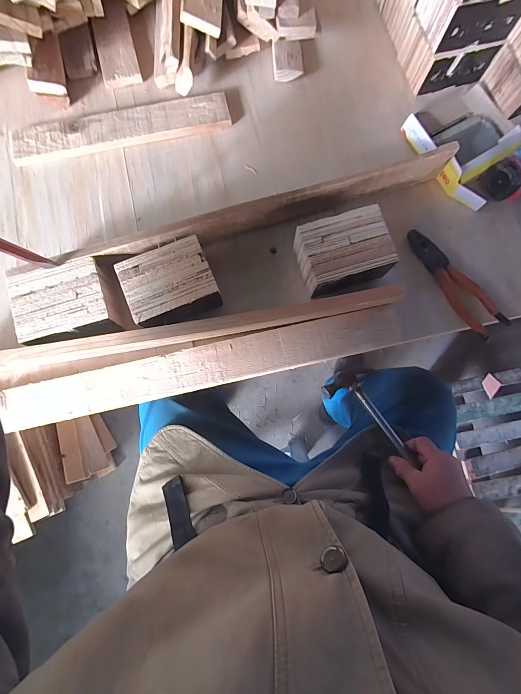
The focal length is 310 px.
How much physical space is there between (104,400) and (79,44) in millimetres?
629

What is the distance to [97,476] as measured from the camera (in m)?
1.010

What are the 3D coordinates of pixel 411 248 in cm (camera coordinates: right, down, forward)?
(23.5, -15.3, 50.4)

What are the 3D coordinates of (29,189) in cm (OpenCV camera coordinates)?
(-37.8, -25.7, 52.1)

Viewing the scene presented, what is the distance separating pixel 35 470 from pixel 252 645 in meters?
0.964

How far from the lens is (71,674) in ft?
0.544

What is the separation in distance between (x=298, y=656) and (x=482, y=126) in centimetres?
73.5

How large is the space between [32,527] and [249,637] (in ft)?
3.227

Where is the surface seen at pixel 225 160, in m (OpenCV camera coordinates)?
(-0.059, -0.309, 0.539)

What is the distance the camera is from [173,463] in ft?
1.588

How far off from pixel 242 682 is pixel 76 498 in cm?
106.5

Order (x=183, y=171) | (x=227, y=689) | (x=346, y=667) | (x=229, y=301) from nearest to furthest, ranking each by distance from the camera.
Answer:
(x=227, y=689)
(x=346, y=667)
(x=229, y=301)
(x=183, y=171)

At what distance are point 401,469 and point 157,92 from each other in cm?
75.7

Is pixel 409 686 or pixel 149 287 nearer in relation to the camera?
pixel 409 686

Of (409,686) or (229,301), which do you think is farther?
(229,301)

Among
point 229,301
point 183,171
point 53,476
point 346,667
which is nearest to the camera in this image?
point 346,667

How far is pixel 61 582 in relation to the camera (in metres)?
0.913

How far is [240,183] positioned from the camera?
1.739ft

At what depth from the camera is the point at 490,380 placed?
0.980 metres

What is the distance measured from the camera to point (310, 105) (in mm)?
569

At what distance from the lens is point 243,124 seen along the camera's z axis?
0.554 m

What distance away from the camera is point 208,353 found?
0.451 m

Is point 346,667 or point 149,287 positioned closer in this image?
point 346,667
